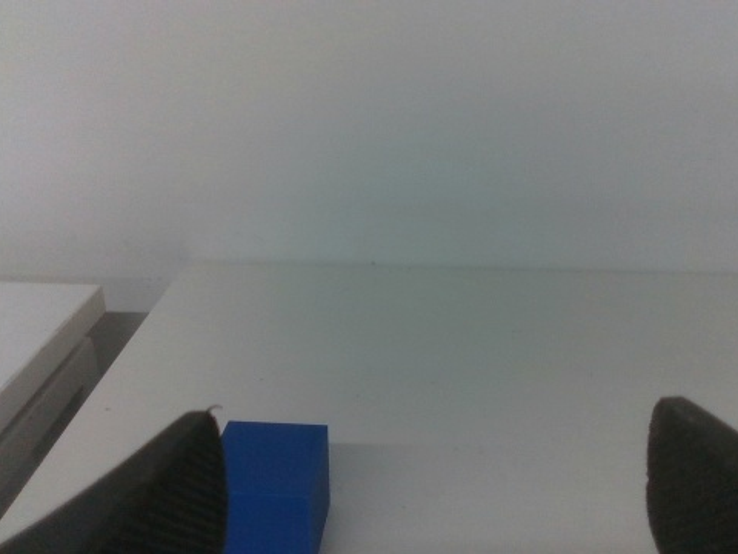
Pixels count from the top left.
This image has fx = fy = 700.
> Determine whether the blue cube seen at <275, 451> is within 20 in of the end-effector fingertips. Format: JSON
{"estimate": true}
